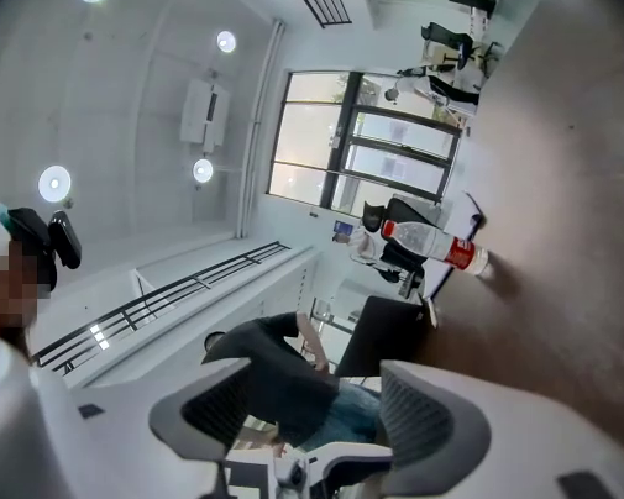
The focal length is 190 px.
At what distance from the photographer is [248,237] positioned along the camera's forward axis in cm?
500.8

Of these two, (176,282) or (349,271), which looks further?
(349,271)

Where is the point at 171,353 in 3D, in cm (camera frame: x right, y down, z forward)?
(-140.1, 98.9, 141.0)

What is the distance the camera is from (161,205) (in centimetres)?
349.6

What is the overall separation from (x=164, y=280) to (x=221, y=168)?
9.392ft

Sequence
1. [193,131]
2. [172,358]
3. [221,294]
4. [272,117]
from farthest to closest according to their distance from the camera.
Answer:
[272,117]
[193,131]
[221,294]
[172,358]

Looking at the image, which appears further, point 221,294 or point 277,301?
point 277,301

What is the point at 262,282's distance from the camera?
2.829 meters

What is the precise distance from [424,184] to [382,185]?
0.876 metres

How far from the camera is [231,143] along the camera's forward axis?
4168mm

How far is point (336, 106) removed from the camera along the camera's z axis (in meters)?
3.649

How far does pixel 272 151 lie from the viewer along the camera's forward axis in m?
4.534

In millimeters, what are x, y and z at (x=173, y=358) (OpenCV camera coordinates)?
(-1417, 1067, 1442)

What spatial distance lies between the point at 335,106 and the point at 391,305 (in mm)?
4629

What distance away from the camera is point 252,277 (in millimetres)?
2771

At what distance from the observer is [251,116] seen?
3.827 meters

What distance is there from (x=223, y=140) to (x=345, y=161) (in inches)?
113.31

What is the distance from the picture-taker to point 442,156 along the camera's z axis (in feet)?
10.230

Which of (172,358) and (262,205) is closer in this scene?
(172,358)

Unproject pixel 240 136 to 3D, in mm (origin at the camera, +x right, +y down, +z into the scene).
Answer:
(-1730, -2769, 4085)

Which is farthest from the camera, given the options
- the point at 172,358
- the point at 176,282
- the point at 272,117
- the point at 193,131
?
the point at 272,117

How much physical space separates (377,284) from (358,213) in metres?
1.668

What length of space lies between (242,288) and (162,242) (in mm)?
2736
